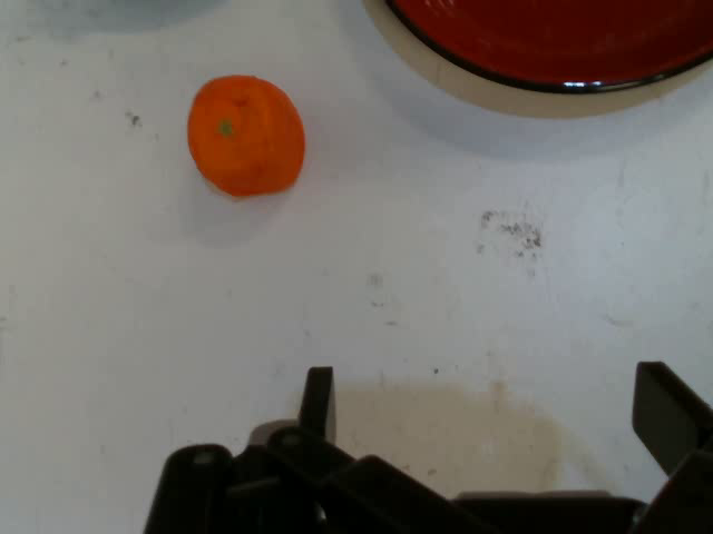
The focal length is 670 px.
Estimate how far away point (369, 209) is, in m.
0.39
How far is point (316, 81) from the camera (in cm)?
39.7
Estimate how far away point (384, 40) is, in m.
0.39
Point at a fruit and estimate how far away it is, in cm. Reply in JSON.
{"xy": [246, 135], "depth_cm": 34.4}
